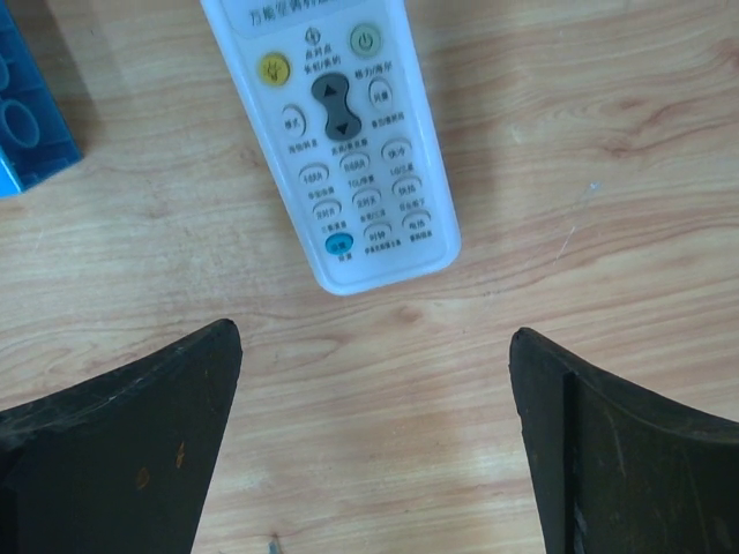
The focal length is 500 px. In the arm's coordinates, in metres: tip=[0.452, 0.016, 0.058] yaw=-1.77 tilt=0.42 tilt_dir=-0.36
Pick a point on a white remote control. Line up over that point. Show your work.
White remote control: at (335, 139)
Where the gripper would land: (370, 273)
Error right in the picture ≈ -0.008 m
Error up in the picture ≈ 0.055 m
Picture right, in the arm's axes = (cos(yaw), sin(yaw)) = (cos(-1.77), sin(-1.77)) = (-0.198, -0.980)
Picture up, in the arm's axes = (-sin(yaw), cos(yaw)) = (0.980, -0.198)
Move = error right × picture right + error up × picture up = -0.008 × (-0.198, -0.980) + 0.055 × (0.980, -0.198) = (0.055, -0.003) m
Goal = tip + move = (0.452, 0.016) + (0.055, -0.003) = (0.507, 0.013) m
Length of the move = √(0.055² + (-0.003)²) = 0.055 m
Already lined up (within 0.02 m)? 0.055 ≥ 0.02, so no
